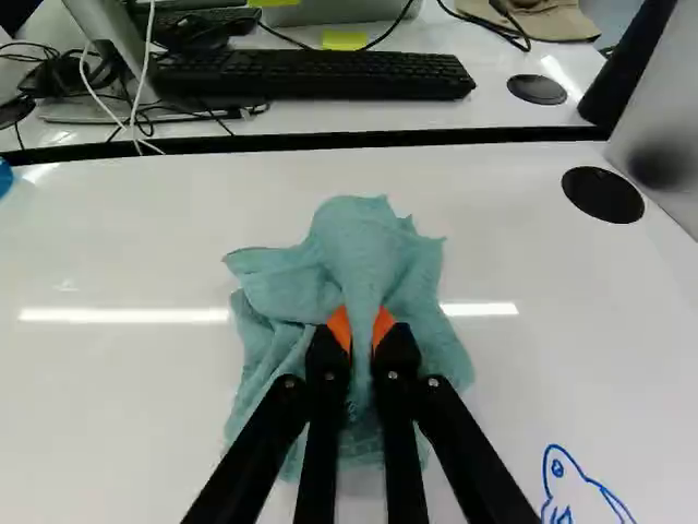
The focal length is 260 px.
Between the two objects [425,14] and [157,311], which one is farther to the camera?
[425,14]

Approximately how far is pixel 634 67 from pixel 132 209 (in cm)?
60.9

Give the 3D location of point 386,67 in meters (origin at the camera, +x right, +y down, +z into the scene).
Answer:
(0.040, -0.298, 0.376)

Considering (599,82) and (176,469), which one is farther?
(599,82)

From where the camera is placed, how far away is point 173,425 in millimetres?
181

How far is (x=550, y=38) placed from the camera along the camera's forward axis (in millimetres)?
485

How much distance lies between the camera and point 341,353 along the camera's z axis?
130 millimetres

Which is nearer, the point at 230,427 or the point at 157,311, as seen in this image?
the point at 230,427

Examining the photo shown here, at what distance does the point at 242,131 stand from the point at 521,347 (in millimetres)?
399

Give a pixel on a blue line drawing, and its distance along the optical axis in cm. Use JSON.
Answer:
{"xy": [584, 491], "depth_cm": 16.2}

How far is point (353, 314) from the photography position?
0.495 feet

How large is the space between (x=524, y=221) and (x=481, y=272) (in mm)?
87

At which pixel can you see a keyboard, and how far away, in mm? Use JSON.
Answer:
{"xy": [316, 74], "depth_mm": 356}

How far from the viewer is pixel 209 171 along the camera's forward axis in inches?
12.20

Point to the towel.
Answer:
[365,240]

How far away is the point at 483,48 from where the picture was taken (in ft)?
1.539

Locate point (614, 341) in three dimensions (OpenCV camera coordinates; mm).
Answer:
(211, 57, 211)

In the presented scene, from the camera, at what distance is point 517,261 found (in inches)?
9.82

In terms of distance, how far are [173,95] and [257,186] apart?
0.680 ft

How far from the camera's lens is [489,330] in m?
0.216
